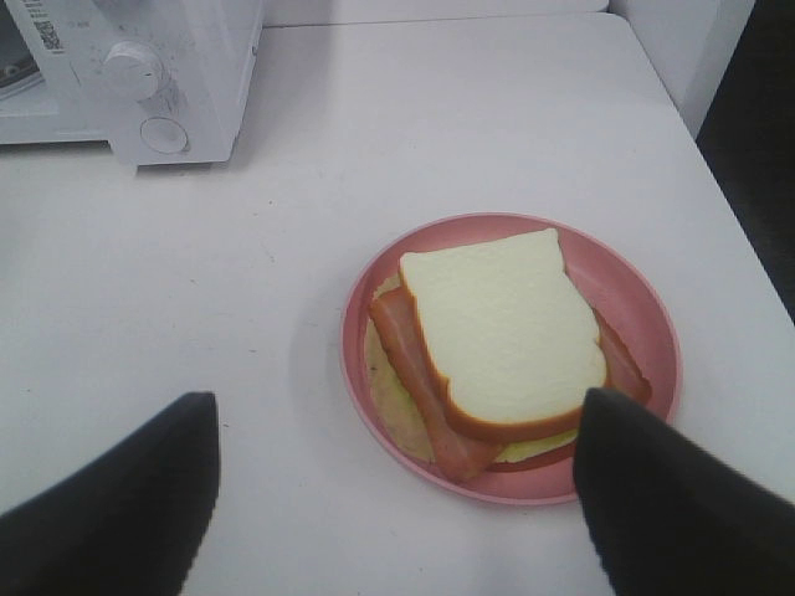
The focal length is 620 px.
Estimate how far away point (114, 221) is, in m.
0.505
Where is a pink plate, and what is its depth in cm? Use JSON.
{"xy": [611, 284], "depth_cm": 42.3}
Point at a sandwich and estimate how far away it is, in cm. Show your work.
Pixel: (487, 348)
Edges: (424, 253), (551, 462)
Span in the image = sqrt((551 - 424)^2 + (462 - 253)^2) = 245 px
Real span: about 14.7 cm
Depth = focal length * real span / span in the image = 620 * 14.7 / 245 = 37.2 cm
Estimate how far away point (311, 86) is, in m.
0.619
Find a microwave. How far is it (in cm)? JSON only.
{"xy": [147, 77], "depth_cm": 44.0}
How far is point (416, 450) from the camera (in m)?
0.363
